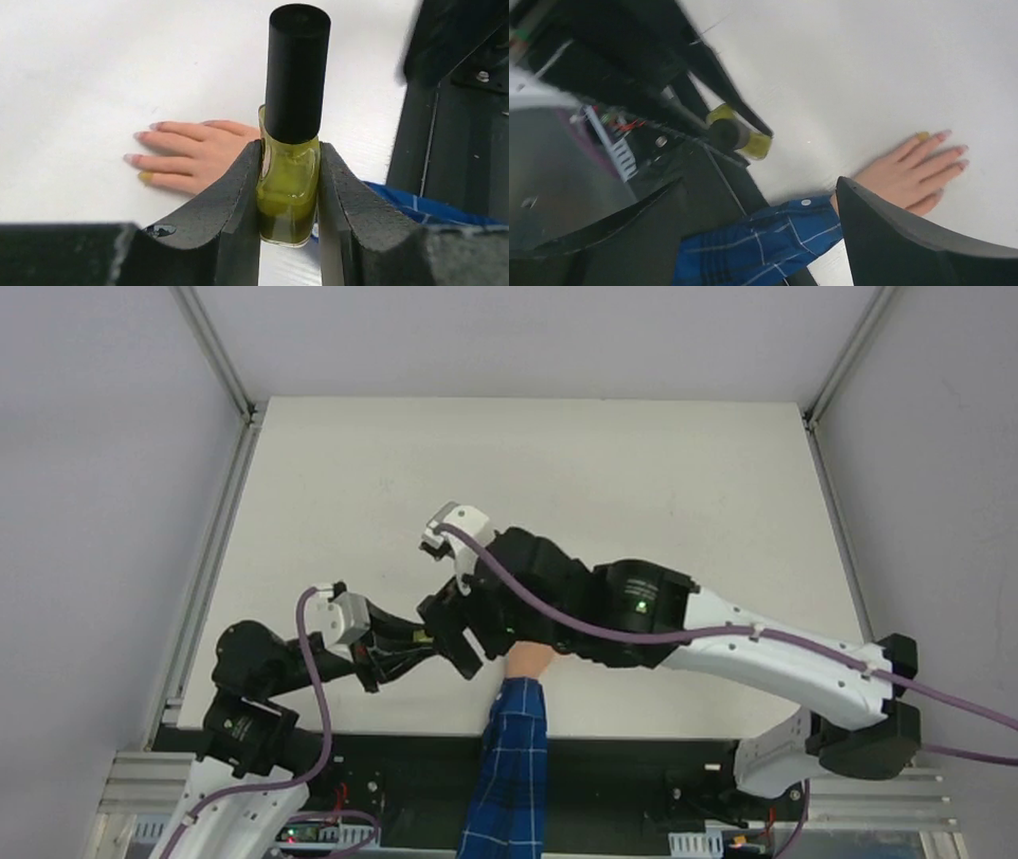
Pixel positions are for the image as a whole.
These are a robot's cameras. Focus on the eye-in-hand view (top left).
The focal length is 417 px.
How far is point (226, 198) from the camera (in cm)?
9.4
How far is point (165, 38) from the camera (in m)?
0.55
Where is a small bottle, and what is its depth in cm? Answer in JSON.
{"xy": [289, 185], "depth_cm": 11.6}
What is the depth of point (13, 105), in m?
0.48
